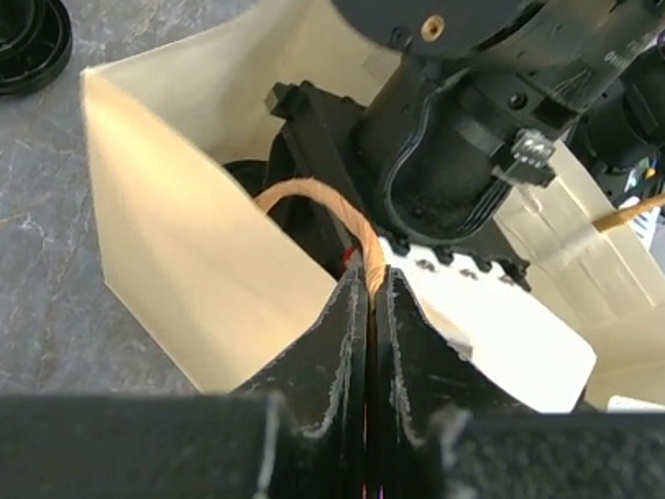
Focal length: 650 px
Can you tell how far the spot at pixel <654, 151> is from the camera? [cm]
It's 53.9 cm away.
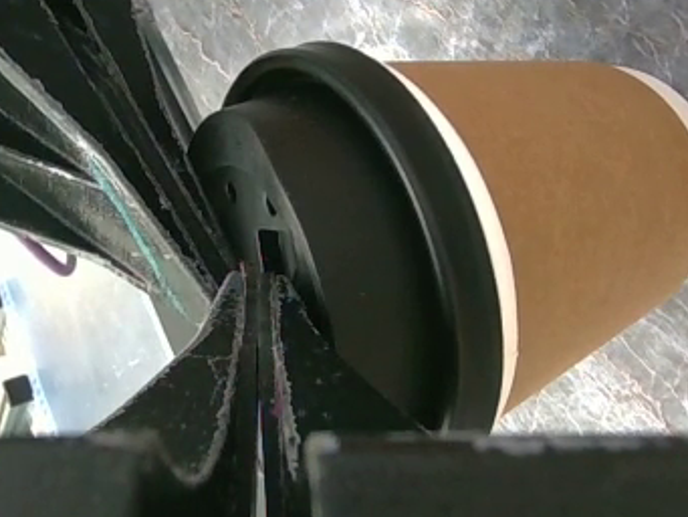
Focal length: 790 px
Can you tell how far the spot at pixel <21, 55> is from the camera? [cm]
It's 13.0 cm away.
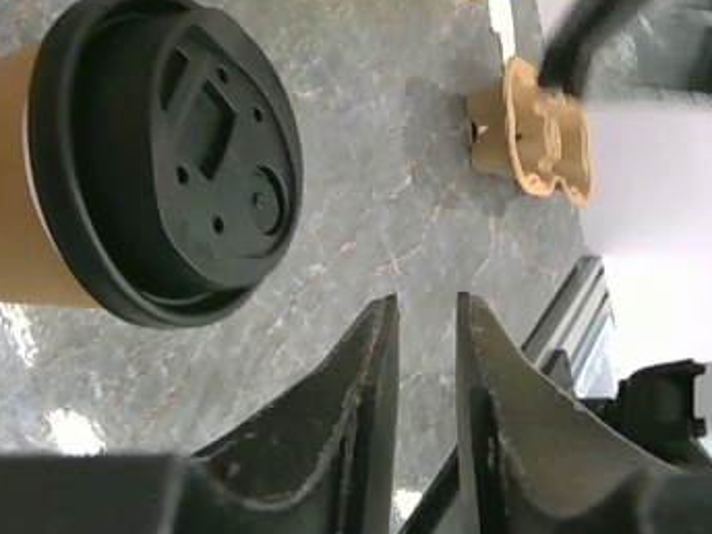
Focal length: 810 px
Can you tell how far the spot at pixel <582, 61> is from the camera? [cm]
It's 18.5 cm away.
